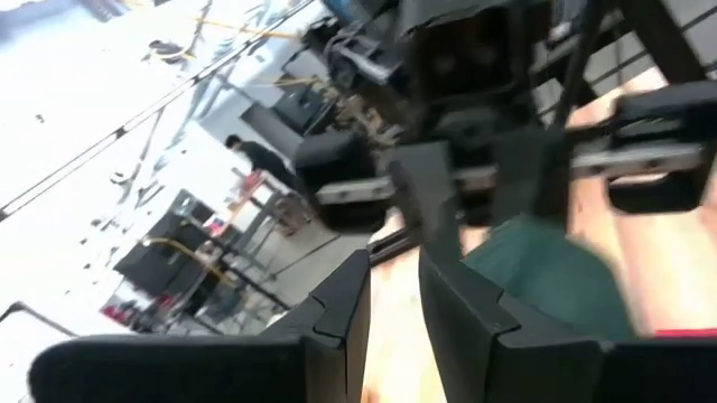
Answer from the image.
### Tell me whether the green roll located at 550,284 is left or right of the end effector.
Should be right.

